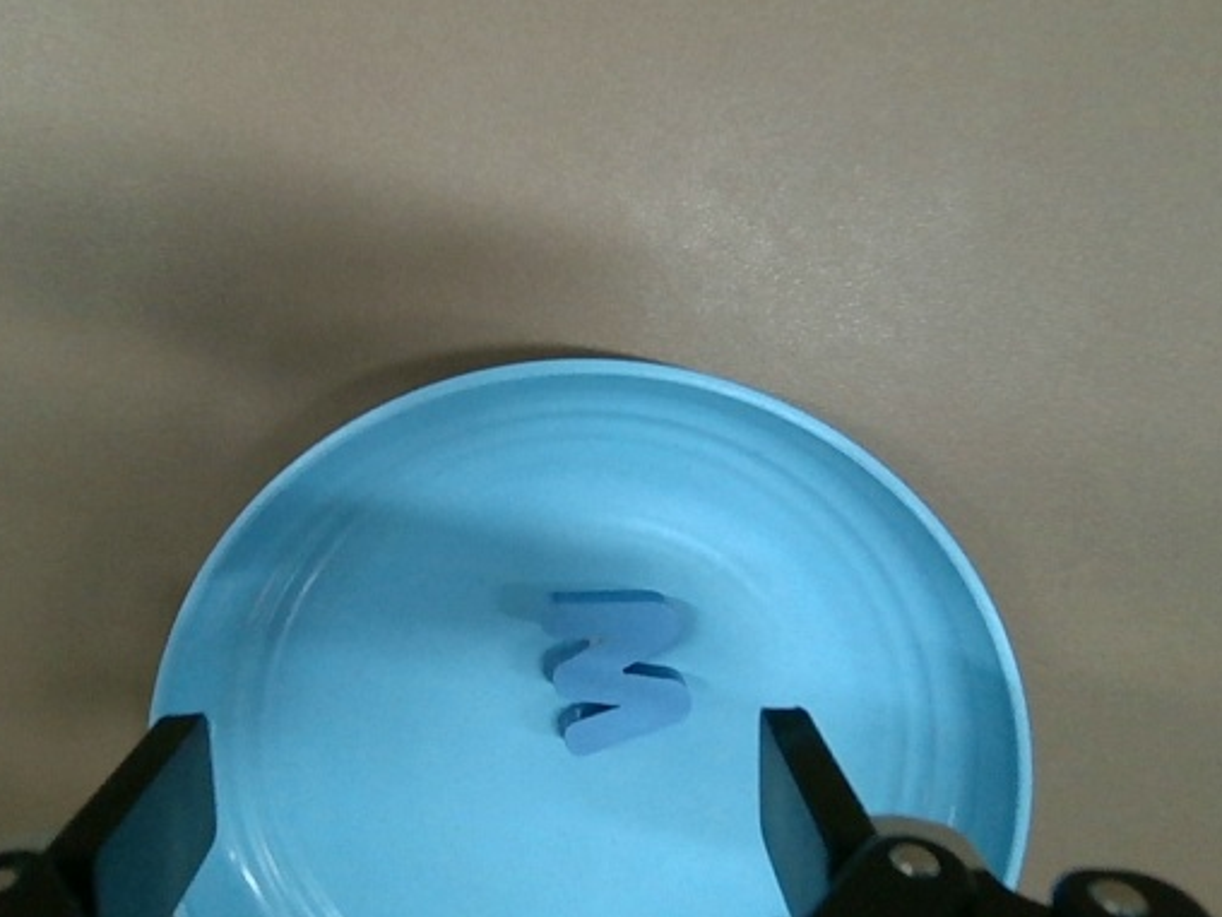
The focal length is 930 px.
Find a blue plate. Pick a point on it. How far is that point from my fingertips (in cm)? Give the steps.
Where the fingertips would meet: at (487, 723), depth ≈ 16.4 cm
Blue plate: at (407, 807), depth ≈ 22.9 cm
Forward = object depth − fingertip depth = 22.9 − 16.4 = 6.5 cm
Right of the fingertips ≈ -2.4 cm
Down from the fingertips ≈ 4.5 cm
Total distance = √(forward² + right² + down²) = √(6.5² + (-2.4)² + 4.5²) = 8.3 cm
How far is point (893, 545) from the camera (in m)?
0.21
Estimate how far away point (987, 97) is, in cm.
21.1
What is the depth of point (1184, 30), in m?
0.21
